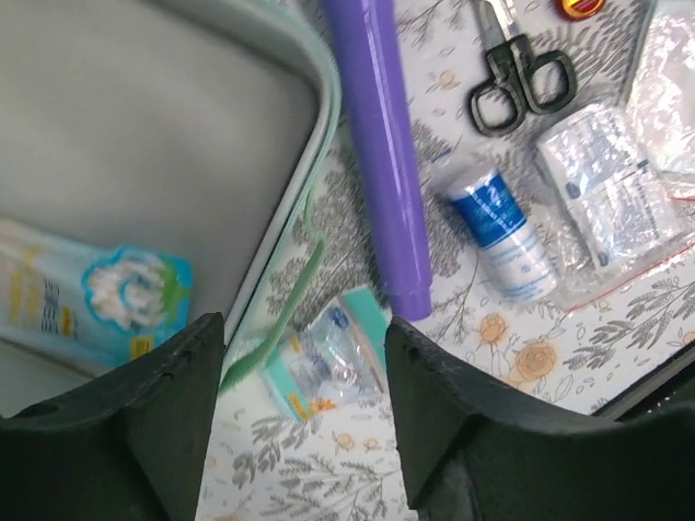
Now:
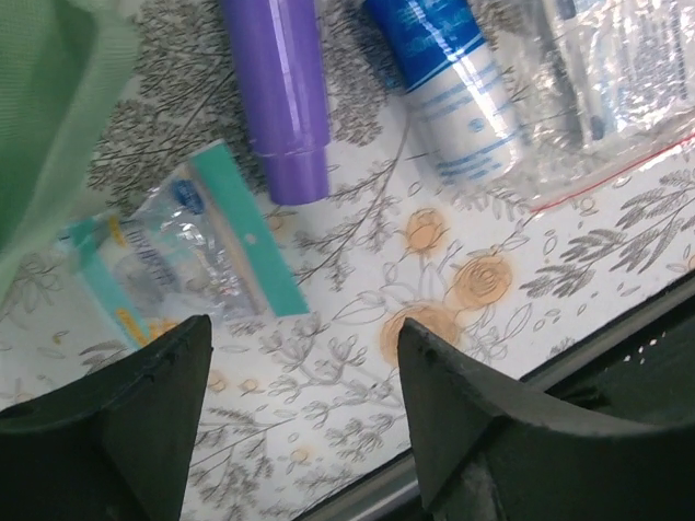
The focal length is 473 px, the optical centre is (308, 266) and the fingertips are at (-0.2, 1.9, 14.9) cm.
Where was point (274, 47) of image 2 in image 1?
[404, 235]
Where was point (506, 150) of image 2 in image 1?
[546, 282]
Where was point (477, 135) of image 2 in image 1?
[527, 274]
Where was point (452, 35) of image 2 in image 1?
[508, 220]
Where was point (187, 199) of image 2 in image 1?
[339, 319]
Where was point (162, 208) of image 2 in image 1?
[323, 326]
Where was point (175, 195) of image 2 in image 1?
[331, 317]
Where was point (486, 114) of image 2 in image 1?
[532, 262]
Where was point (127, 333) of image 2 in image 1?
[294, 410]
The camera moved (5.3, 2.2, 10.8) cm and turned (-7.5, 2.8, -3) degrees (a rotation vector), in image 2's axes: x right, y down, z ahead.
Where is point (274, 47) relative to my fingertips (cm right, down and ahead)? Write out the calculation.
Same point in image 1: (404, 235)
Lens distortion: small
With the camera's turn undone = (404, 235) rotated by (7.5, -2.8, 3) degrees = (385, 177)
Parallax in y = 177 - 47 = 130 px
Pixels from centre = 177 - 266 = -89 px
Depth = (focal length * move down - pixels from centre * move ahead) / parallax = (473 * 2.2 - (-89) * 10.8) / 130 = (1040.6 - (-961.2)) / 130 = 2001.8 / 130 = 15.4 cm
Right of the camera = (x - centre x) * depth / focal length = (274 - 308) * 15.4 / 473 = -1.1 cm
Down from the camera = (y - centre y) * depth / focal length = (47 - 266) * 15.4 / 473 = -7.1 cm
Offset = (right, down, depth) - fingertips = (-1.1, -7.1, 15.4) - (-0.2, 1.9, 14.9) = (-0.9, -9.0, 0.5) cm
Between the fingers? no
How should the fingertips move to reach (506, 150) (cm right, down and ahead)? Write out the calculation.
Same point in image 1: (546, 282)
Lens distortion: small
With the camera's turn undone = (546, 282) rotated by (7.5, -2.8, 3) degrees = (519, 232)
Parallax in y = 232 - 150 = 82 px
Pixels from centre = 232 - 266 = -34 px
Depth = (focal length * move down - pixels from centre * move ahead) / parallax = (473 * 2.2 - (-34) * 10.8) / 82 = (1040.6 - (-367.2)) / 82 = 1407.8 / 82 = 17.2 cm
Right of the camera = (x - centre x) * depth / focal length = (506 - 308) * 17.2 / 473 = 7.2 cm
Down from the camera = (y - centre y) * depth / focal length = (150 - 266) * 17.2 / 473 = -4.2 cm
Offset = (right, down, depth) - fingertips = (7.2, -4.2, 17.2) - (-0.2, 1.9, 14.9) = (7.4, -6.1, 2.3) cm
Between the fingers? no
